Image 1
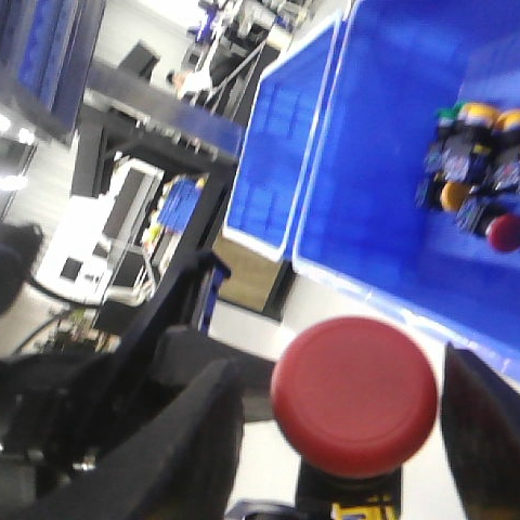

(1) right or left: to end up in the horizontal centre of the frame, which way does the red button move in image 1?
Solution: left
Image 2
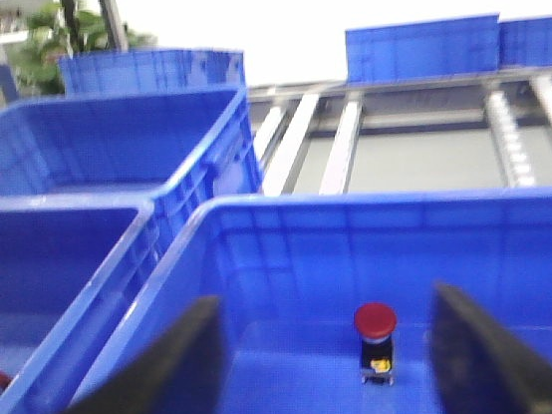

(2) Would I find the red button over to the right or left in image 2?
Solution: right
